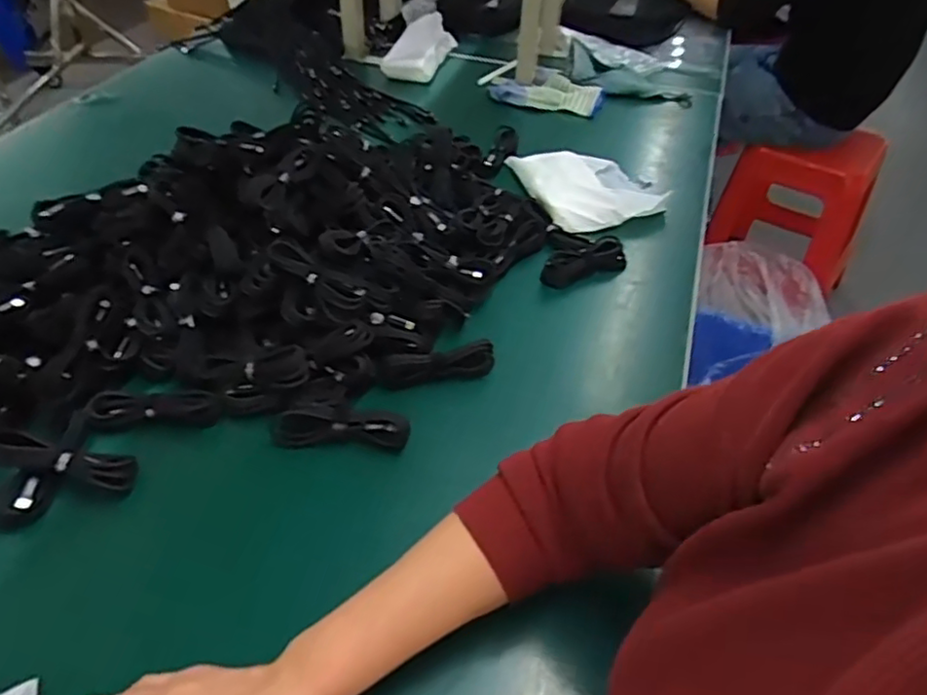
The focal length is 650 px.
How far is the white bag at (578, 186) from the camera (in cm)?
90.2
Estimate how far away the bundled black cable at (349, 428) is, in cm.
57.3
